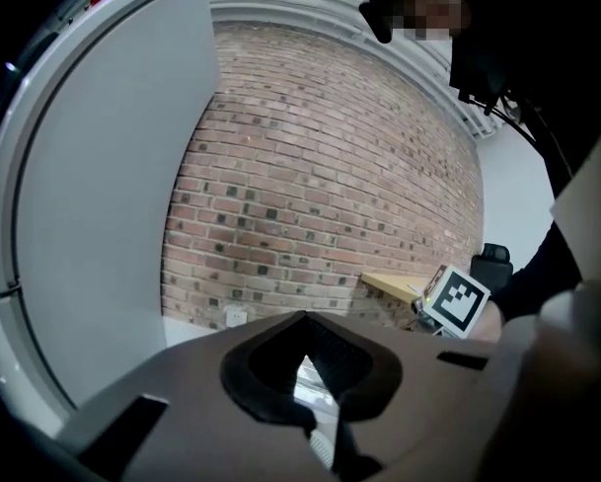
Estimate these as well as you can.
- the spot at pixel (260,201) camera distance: 58.3 cm
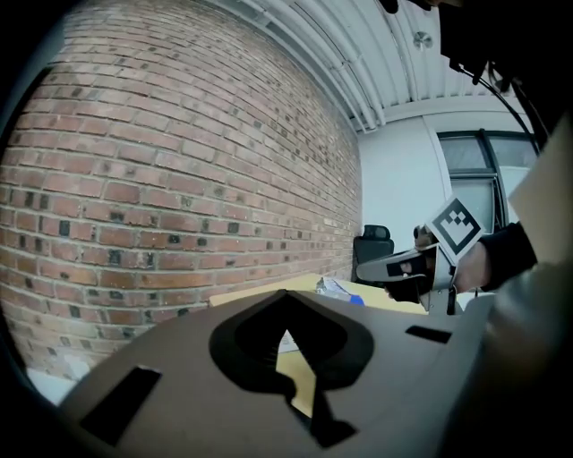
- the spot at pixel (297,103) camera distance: 72.0 cm
